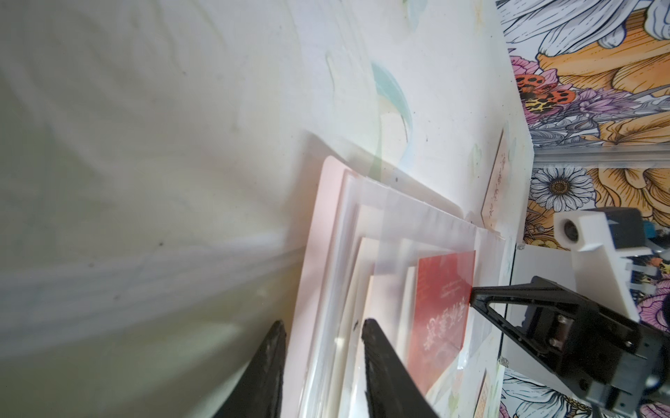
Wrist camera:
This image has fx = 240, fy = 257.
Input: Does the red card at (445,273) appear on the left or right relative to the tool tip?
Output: right
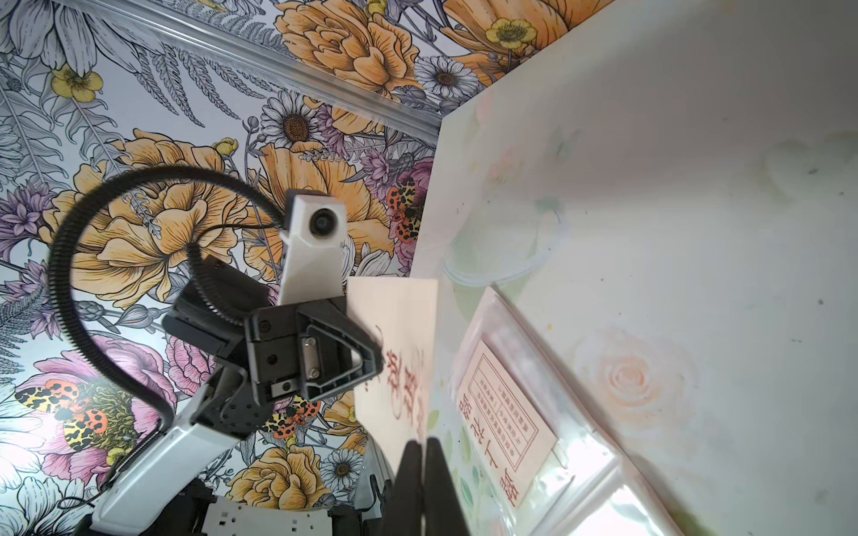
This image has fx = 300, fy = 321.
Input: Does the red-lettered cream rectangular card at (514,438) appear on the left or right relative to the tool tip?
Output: right
